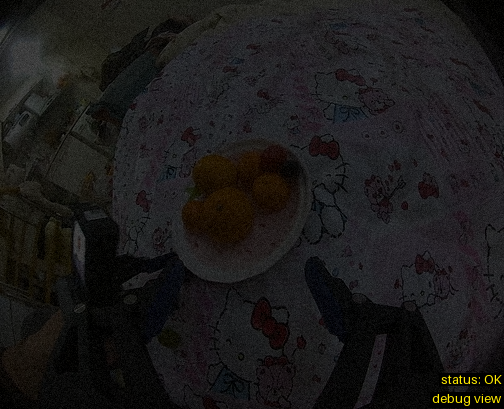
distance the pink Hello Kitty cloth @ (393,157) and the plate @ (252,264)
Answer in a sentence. I'd say 19.9 centimeters.
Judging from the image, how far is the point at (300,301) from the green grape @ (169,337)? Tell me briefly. About 17.7 centimeters.
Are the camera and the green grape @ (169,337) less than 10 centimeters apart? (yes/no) no
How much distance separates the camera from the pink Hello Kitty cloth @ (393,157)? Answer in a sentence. I'd estimate 16.2 centimeters.
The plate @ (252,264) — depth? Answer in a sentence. The depth is 20.3 centimeters.
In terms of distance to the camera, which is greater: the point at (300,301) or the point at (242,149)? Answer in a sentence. The point at (242,149) lies farther out.
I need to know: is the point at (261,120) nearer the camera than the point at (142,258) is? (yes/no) no
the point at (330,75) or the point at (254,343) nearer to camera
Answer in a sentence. Pretty sure it's the point at (254,343).
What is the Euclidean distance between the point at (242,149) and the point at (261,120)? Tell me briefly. About 6.6 centimeters.
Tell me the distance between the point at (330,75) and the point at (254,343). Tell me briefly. Somewhere around 39.9 centimeters.
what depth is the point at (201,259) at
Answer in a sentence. That's 23.8 centimeters.
